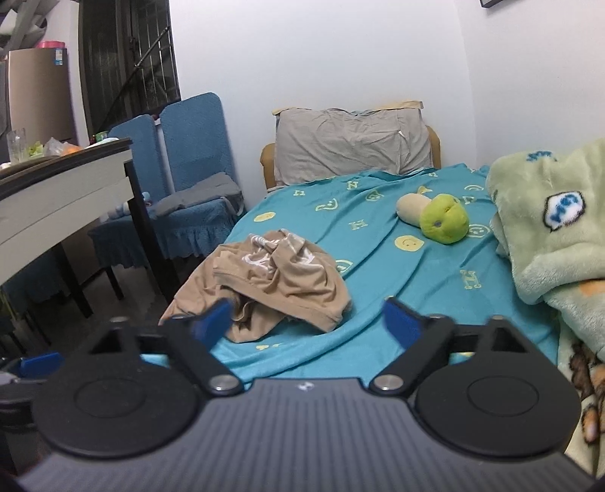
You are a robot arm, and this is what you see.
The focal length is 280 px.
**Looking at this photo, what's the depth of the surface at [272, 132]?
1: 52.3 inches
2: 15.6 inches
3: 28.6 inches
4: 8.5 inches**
1: 52.3 inches

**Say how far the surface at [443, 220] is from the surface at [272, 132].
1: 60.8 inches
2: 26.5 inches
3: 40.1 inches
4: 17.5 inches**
3: 40.1 inches

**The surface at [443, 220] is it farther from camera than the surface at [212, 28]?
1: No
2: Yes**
1: No

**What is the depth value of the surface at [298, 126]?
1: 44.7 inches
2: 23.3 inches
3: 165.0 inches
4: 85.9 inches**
1: 44.7 inches

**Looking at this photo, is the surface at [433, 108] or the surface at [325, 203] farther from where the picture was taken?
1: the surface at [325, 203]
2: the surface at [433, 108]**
2: the surface at [433, 108]

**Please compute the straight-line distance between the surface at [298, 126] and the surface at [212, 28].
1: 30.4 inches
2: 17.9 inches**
1: 30.4 inches

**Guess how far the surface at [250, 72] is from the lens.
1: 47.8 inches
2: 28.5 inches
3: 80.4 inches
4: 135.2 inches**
1: 47.8 inches

